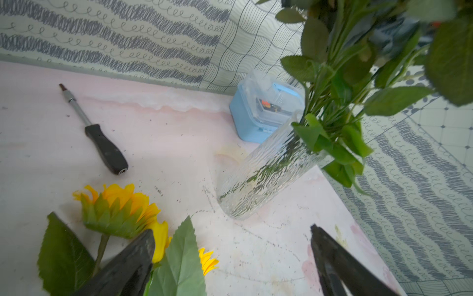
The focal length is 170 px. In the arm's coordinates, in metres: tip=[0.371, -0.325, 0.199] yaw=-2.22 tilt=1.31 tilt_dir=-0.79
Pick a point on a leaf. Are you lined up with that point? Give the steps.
Leaf: pixel (66, 263)
Spot straight below the gripper: (170, 282)
Offset right in the picture ≈ -0.098 m
Offset up in the picture ≈ 0.006 m
Picture right, in the arm's axes = (cos(yaw), sin(yaw)) = (cos(-2.22), sin(-2.22)) = (-0.605, -0.797)
Picture up, in the arm's axes = (-sin(yaw), cos(yaw)) = (0.797, -0.605)
Move = offset right × picture right + offset up × picture up = -0.098 × (-0.605, -0.797) + 0.006 × (0.797, -0.605) = (0.064, 0.074) m
Target = tip + move = (0.371, -0.325) + (0.064, 0.074) = (0.435, -0.251) m
Length of the move = √(0.064² + 0.074²) = 0.098 m
Lined up (within 0.02 m)? 0.098 ≥ 0.02, so no
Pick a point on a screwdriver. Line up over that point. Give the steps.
Screwdriver: pixel (114, 159)
Spot straight below the gripper: (170, 282)
Offset right in the picture ≈ -0.114 m
Offset up in the picture ≈ 0.126 m
Picture right, in the arm's axes = (cos(yaw), sin(yaw)) = (cos(-2.22), sin(-2.22)) = (-0.605, -0.797)
Picture up, in the arm's axes = (-sin(yaw), cos(yaw)) = (0.797, -0.605)
Move = offset right × picture right + offset up × picture up = -0.114 × (-0.605, -0.797) + 0.126 × (0.797, -0.605) = (0.169, 0.015) m
Target = tip + move = (0.371, -0.325) + (0.169, 0.015) = (0.540, -0.310) m
Length of the move = √(0.169² + 0.015²) = 0.170 m
Lined up before moving (within 0.02 m)? 0.170 ≥ 0.02, so no
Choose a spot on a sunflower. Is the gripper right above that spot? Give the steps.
Sunflower: pixel (207, 262)
Spot straight below the gripper: (170, 282)
Offset right in the picture ≈ 0.039 m
Offset up in the picture ≈ 0.020 m
Picture right, in the arm's axes = (cos(yaw), sin(yaw)) = (cos(-2.22), sin(-2.22)) = (-0.605, -0.797)
Picture up, in the arm's axes = (-sin(yaw), cos(yaw)) = (0.797, -0.605)
Move = offset right × picture right + offset up × picture up = 0.039 × (-0.605, -0.797) + 0.020 × (0.797, -0.605) = (-0.008, -0.043) m
Target = tip + move = (0.371, -0.325) + (-0.008, -0.043) = (0.363, -0.368) m
Length of the move = √((-0.008)² + (-0.043)²) = 0.044 m
Lined up (within 0.02 m)? 0.044 ≥ 0.02, so no
